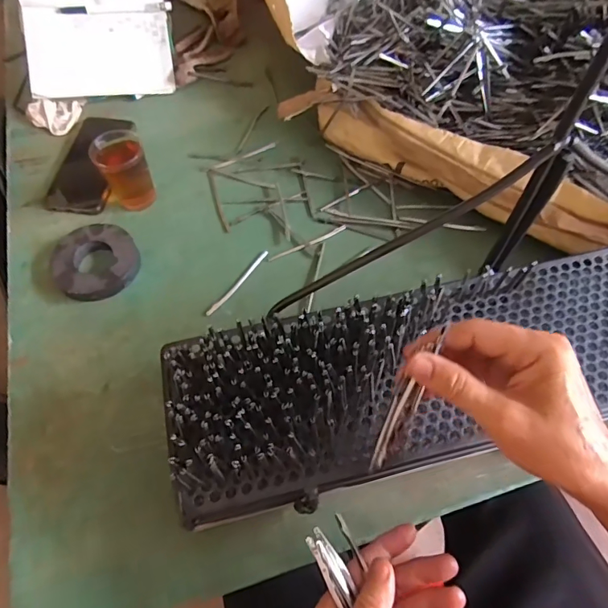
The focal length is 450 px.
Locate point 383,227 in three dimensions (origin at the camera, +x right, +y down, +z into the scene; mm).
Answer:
(97, -94, 551)

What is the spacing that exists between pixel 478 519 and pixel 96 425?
39.4 centimetres

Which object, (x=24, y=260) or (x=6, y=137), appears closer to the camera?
(x=24, y=260)

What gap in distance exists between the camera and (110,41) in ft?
2.200

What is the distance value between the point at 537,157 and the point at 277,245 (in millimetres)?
306

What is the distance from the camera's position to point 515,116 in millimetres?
531

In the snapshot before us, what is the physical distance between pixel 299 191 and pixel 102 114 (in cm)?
32.2

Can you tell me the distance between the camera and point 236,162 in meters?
0.605

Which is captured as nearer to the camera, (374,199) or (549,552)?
(549,552)

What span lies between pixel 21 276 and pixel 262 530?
15.57 inches

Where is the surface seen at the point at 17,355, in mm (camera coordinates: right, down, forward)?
(-304, 54, 475)

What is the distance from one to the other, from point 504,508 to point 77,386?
45.2cm

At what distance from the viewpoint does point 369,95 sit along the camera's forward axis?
0.542m

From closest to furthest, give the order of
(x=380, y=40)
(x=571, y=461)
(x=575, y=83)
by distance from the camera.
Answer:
(x=571, y=461) < (x=575, y=83) < (x=380, y=40)

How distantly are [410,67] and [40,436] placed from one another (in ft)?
1.865

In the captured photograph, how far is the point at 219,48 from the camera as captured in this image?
718 millimetres

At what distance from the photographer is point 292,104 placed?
611mm

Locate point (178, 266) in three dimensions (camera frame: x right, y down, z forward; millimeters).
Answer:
(-148, -44, 531)

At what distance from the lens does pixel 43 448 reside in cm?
42.6

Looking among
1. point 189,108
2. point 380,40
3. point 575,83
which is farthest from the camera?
point 189,108

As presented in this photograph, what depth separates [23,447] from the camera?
0.426 meters

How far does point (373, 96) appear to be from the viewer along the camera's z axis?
540 millimetres

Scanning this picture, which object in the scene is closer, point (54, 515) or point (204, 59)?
point (54, 515)
